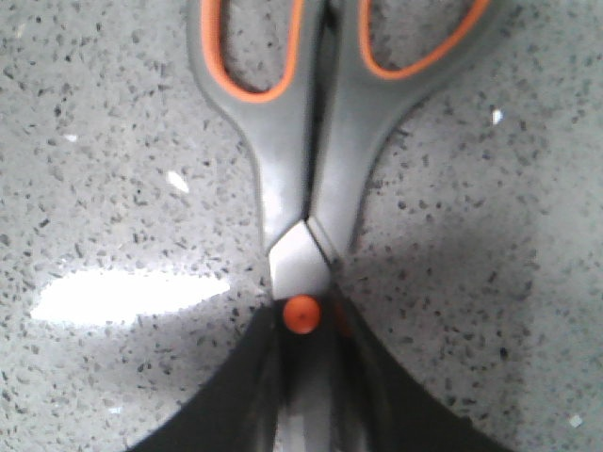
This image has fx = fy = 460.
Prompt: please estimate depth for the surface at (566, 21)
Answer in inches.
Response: 4.7 inches.

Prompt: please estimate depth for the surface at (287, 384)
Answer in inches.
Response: 4.6 inches.

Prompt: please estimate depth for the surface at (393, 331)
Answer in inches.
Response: 4.9 inches.

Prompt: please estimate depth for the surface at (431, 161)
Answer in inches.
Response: 4.8 inches.

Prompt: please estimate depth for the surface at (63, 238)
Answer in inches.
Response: 4.9 inches.

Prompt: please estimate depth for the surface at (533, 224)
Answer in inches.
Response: 4.8 inches.

